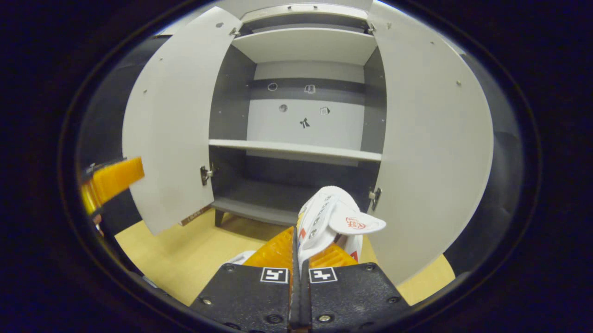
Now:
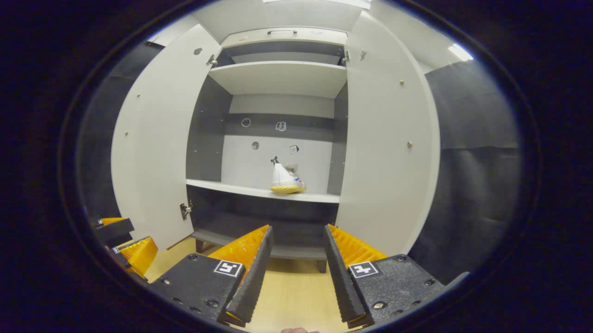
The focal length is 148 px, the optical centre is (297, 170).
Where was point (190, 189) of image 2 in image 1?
[212, 152]
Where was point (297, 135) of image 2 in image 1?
[328, 97]
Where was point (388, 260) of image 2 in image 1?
on the gripper
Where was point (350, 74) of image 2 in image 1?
[378, 41]
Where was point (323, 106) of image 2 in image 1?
[353, 72]
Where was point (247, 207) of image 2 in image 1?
[274, 173]
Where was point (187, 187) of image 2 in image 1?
[209, 148]
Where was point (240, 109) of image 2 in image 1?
[265, 75]
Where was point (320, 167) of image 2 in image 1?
[353, 132]
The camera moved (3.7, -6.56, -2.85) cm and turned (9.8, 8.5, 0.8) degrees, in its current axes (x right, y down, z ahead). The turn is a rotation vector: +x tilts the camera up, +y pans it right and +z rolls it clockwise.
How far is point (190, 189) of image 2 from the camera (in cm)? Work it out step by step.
In image 1: (212, 152)
Lens distortion: too large to triangulate
Depth by eye ≈ 39.1 cm
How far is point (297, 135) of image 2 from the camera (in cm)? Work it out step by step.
In image 1: (328, 97)
Lens distortion: too large to triangulate
Depth by eye ≈ 61.9 cm
